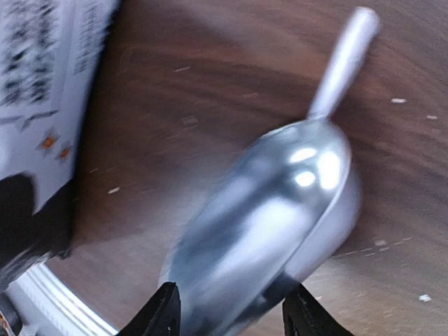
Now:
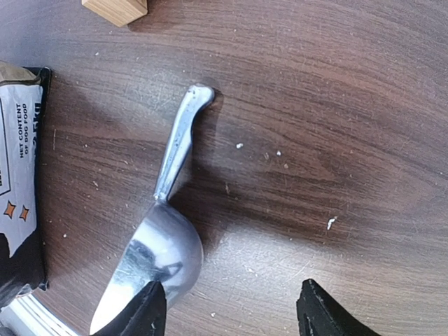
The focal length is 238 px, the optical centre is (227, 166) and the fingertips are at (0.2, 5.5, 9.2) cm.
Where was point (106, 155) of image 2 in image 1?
[217, 84]
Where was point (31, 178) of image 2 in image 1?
[83, 106]
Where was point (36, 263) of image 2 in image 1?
[62, 225]
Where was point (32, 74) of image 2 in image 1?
out of view
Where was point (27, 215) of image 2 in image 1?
[66, 158]
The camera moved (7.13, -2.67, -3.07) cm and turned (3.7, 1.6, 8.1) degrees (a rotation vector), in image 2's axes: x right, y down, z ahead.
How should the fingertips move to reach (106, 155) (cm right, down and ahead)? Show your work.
Match in image 1: (217, 84)
Lens distortion: too large to triangulate
Depth by eye ≈ 15.3 cm
Right of the camera ≈ -8.5 cm
Down from the camera ≈ -0.8 cm
From the fingertips = (right, down, depth) − fingertips = (-8.5, -0.8, 15.3) − (0.2, 5.5, 9.2) = (-8.7, -6.3, 6.1) cm
Between the fingers? no
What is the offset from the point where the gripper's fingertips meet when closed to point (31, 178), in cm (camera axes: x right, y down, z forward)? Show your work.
Match in image 1: (83, 106)
Lens distortion: too large to triangulate
Depth by eye ≈ 16.1 cm
Right of the camera ≈ -17.4 cm
Down from the camera ≈ 1.1 cm
From the fingertips = (right, down, depth) − fingertips = (-17.4, 1.1, 16.1) − (0.2, 5.5, 9.2) = (-17.6, -4.4, 6.9) cm
Between the fingers? no
